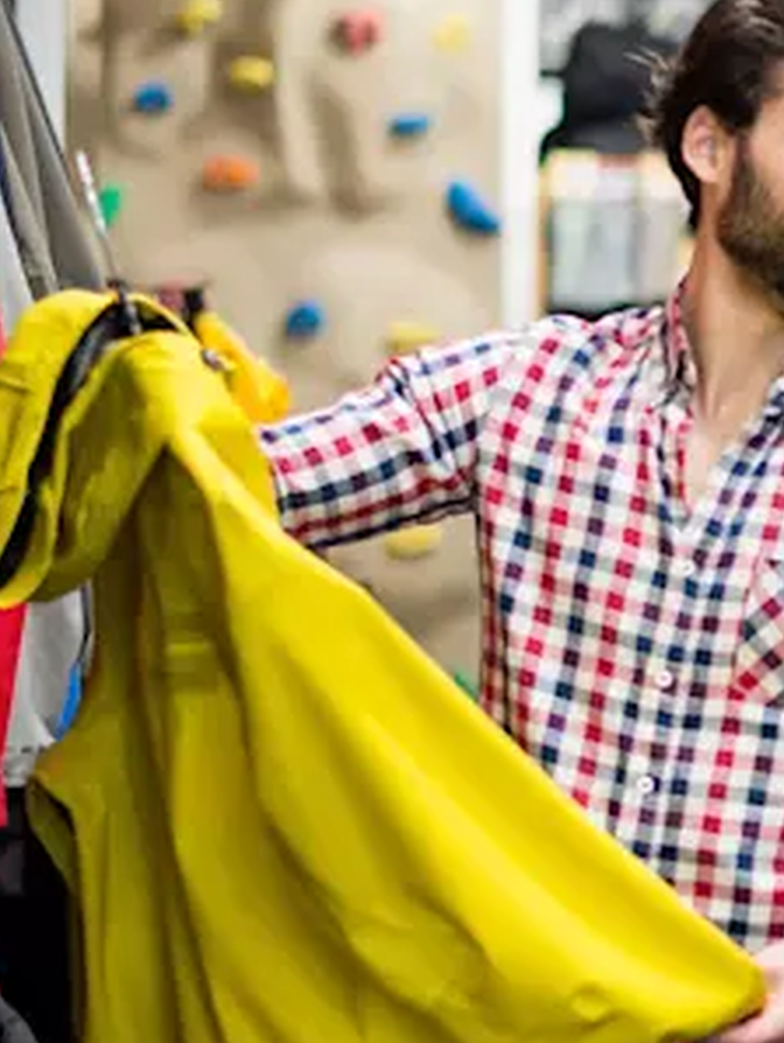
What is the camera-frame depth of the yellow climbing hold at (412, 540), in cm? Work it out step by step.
Edges: (384, 549), (442, 531)
Real size parallel to the image plane ≈ 11.8 cm
Apparent size = √((442 − 384)² + (549 − 531)²) = 61 px
Focal length ≈ 2990 px
Depth = focal length × real size / apparent size = 2990 × 11.8 / 61 = 578.4 cm
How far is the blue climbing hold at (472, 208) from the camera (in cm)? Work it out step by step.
Edges: (450, 181), (493, 238)
Real size parallel to the image plane ≈ 13.9 cm
Apparent size = √((493 − 450)² + (238 − 181)²) = 71 px
Depth = focal length × real size / apparent size = 2990 × 13.9 / 71 = 585.4 cm
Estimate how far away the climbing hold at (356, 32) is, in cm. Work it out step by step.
Edges: (330, 32), (382, 32)
Real size parallel to the image plane ≈ 10.3 cm
Apparent size = 382 − 330 = 52 px
Depth = focal length × real size / apparent size = 2990 × 10.3 / 52 = 592.3 cm
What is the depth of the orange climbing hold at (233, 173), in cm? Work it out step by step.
Edges: (199, 175), (259, 175)
Real size parallel to the image plane ≈ 11.7 cm
Apparent size = 259 − 199 = 60 px
Depth = focal length × real size / apparent size = 2990 × 11.7 / 60 = 583.0 cm
